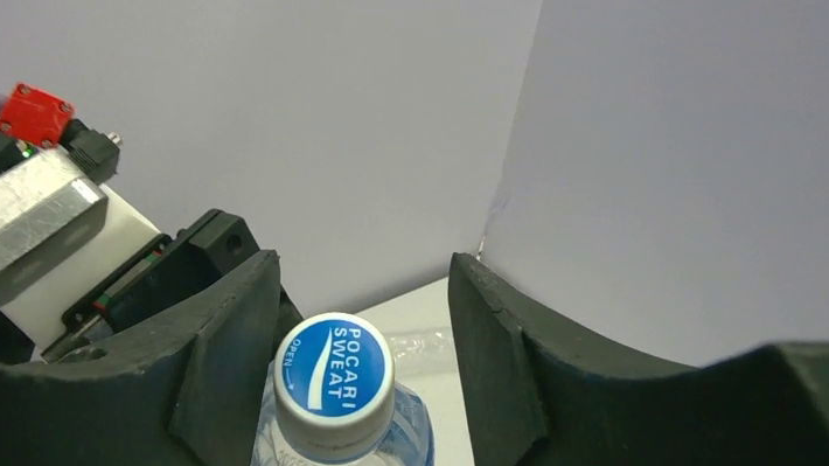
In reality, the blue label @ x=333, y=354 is 25 mm wide.
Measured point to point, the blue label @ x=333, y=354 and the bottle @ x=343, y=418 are 15 mm apart.
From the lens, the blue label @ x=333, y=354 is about 124 mm away.
